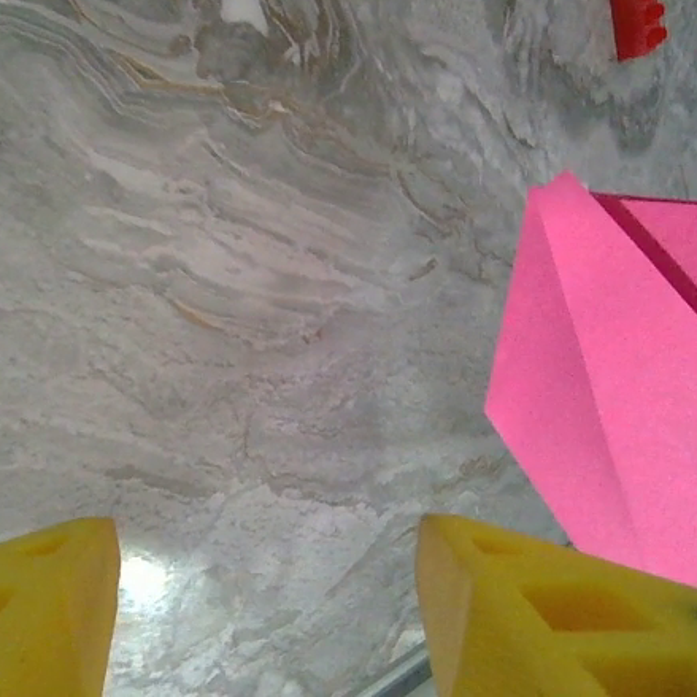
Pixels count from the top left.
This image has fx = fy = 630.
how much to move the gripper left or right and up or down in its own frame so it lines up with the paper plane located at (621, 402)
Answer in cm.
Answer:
right 13.0 centimetres / down 5.4 centimetres
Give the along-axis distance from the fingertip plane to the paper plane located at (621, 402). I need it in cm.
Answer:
approx. 12.3 centimetres
